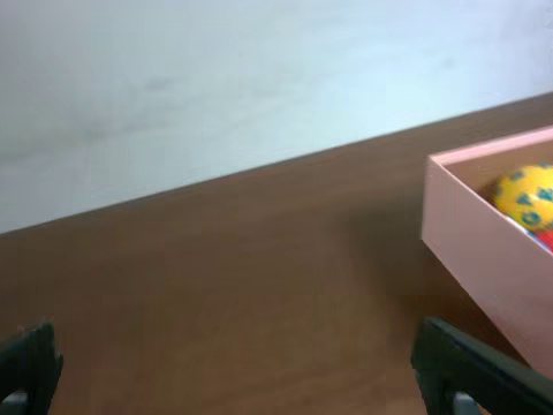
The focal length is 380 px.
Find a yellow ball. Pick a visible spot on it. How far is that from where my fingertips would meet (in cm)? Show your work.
Where the fingertips would meet: at (235, 341), depth ≈ 9.5 cm
Yellow ball: at (539, 194), depth ≈ 33.1 cm
Ahead = object depth - fingertip depth = 33.1 - 9.5 = 23.6 cm
Right of the fingertips ≈ 27.0 cm
Down from the fingertips ≈ -4.7 cm
Total distance = √(ahead² + right² + down²) = √(23.6² + 27.0² + (-4.7)²) = 36.2 cm
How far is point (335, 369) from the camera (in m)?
0.316
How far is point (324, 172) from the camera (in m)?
0.582
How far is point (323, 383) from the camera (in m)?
0.308
